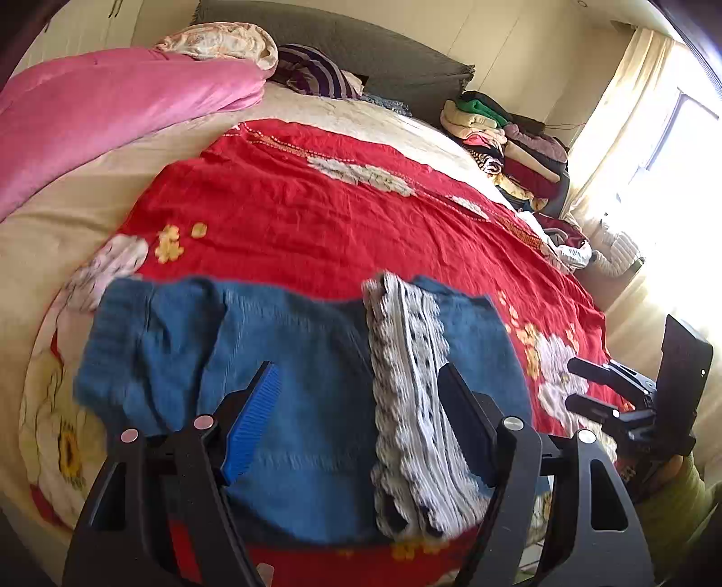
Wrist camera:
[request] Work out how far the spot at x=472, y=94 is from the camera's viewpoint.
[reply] 1387 mm
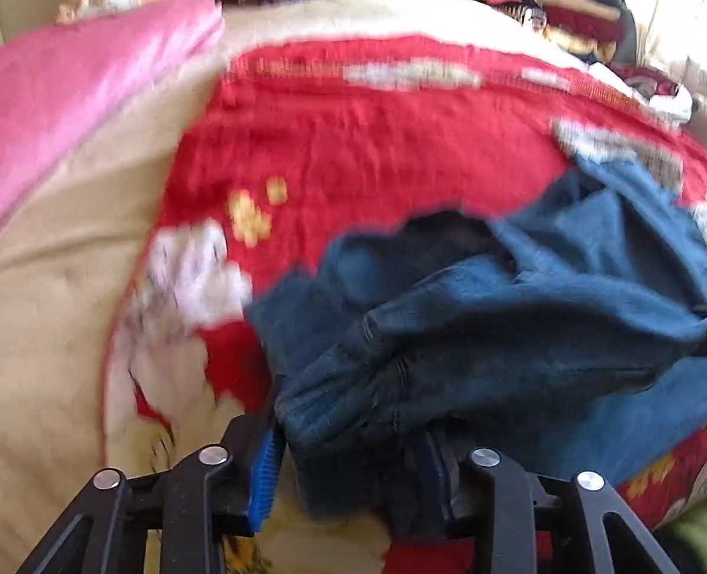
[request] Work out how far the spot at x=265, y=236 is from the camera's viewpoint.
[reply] 236 mm
